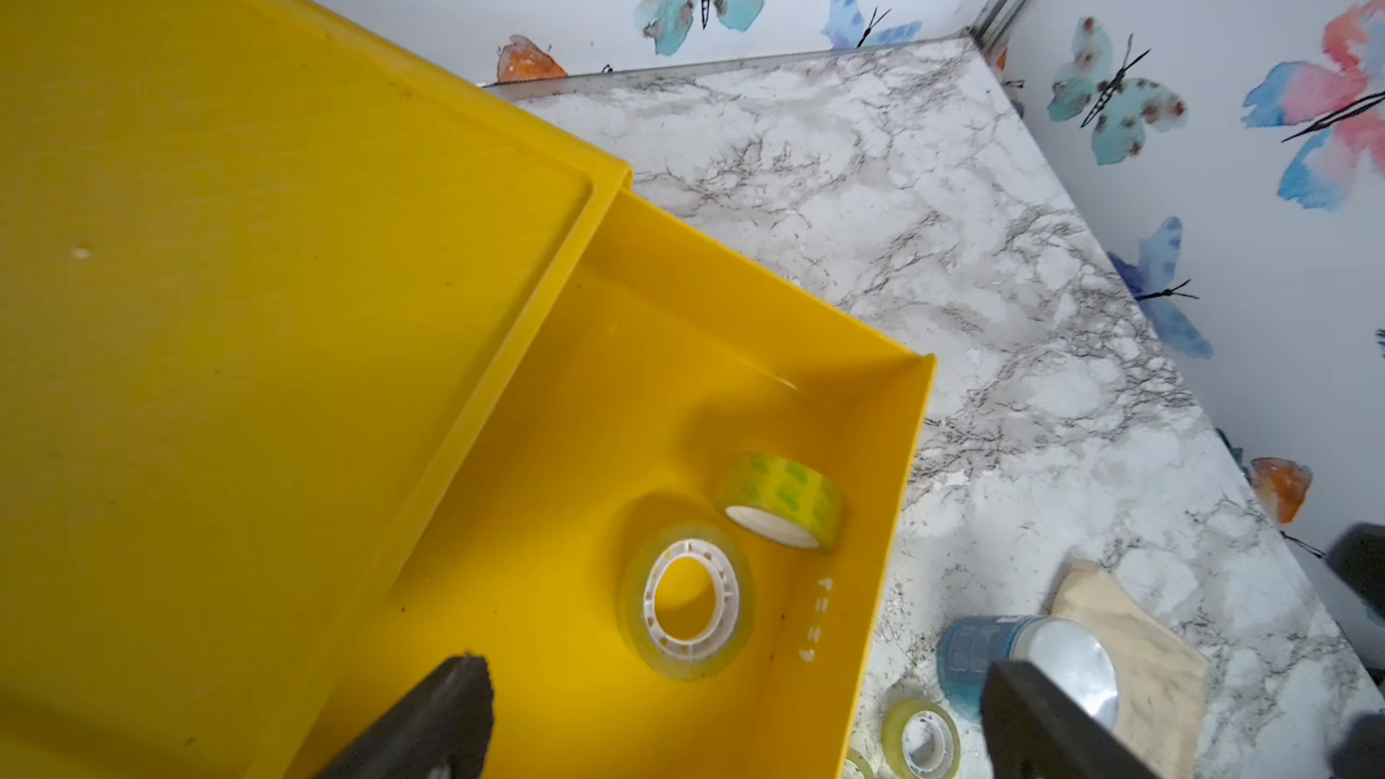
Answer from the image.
real length of the tipped yellow-green roll at (780,500): 1.7 in
the tipped yellow-green roll at (780,500) observed depth: 7.3 in
required jaw opening for the tipped yellow-green roll at (780,500): 1.2 in
distance between the open yellow drawer at (894,481) and the flat yellow-green roll at (687,598): 3.3 in
